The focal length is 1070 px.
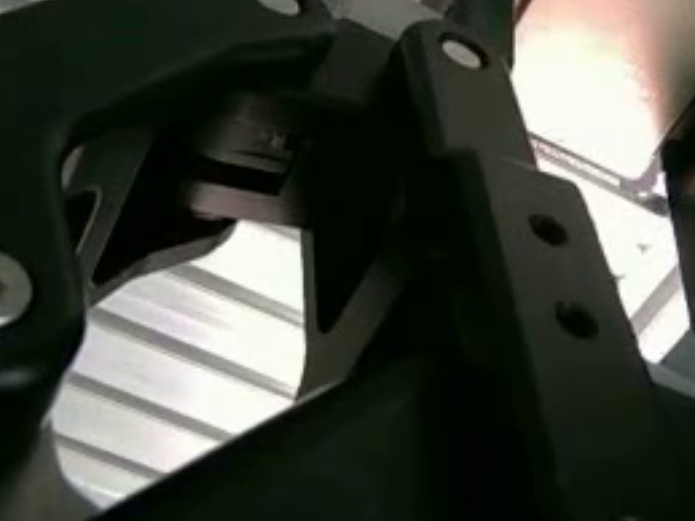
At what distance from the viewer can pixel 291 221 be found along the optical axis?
11.3 cm

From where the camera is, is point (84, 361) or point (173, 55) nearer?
point (173, 55)

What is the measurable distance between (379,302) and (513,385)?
28mm

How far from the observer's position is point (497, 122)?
0.333 feet

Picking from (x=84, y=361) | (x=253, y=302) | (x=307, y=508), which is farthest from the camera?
(x=84, y=361)

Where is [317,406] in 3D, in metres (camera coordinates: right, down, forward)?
(-0.002, 0.010, 0.077)

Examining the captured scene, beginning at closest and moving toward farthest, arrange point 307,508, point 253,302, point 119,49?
point 307,508
point 119,49
point 253,302

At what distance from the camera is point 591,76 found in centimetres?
14.4

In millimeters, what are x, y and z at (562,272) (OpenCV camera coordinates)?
(17, 1, 83)

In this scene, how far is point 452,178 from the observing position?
9.0 cm

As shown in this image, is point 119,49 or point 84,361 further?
point 84,361

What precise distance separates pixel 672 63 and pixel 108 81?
3.23 inches

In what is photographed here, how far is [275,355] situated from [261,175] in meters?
0.348

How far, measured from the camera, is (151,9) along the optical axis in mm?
100

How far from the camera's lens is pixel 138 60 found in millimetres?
94

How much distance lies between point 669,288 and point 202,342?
7.48 inches

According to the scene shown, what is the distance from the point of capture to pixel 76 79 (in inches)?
3.51

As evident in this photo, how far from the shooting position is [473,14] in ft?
0.395

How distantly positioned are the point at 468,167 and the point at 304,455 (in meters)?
0.030

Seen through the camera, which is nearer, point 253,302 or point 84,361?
point 253,302

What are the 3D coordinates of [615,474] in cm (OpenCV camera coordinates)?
(1.7, 1.4, 6.9)

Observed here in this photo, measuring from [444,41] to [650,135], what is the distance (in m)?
0.050

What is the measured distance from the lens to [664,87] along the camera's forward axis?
0.143m
